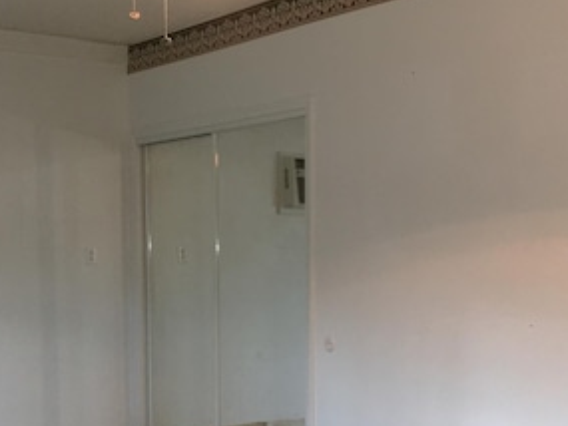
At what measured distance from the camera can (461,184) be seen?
3766 mm

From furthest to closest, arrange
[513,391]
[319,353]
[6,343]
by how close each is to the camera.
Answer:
[6,343], [319,353], [513,391]

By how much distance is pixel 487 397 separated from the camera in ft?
11.9

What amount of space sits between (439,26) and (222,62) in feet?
5.20

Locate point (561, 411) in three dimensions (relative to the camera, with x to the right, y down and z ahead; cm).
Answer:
(102, 73, 335)

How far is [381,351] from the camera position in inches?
162

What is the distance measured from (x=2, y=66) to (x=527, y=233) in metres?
3.44

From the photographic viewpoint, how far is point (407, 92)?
4021 mm

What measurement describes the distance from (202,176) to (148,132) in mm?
587

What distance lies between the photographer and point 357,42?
428 cm

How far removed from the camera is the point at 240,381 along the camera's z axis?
16.5 feet

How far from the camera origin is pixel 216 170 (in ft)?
17.2

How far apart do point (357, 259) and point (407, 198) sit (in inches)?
16.4

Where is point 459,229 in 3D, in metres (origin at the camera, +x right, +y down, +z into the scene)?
(0.72, 0.07, 3.77)

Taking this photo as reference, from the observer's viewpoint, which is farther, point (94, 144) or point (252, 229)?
point (94, 144)

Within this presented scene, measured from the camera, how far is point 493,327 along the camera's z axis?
11.8 ft

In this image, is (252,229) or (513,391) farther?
(252,229)

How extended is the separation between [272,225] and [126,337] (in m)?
1.59

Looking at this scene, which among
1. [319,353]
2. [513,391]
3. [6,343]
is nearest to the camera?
[513,391]

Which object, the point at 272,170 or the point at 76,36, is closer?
the point at 272,170

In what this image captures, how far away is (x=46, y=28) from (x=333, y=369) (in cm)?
267

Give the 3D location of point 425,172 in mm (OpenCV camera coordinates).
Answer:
(600, -170, 3924)

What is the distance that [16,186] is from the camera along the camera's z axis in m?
5.57
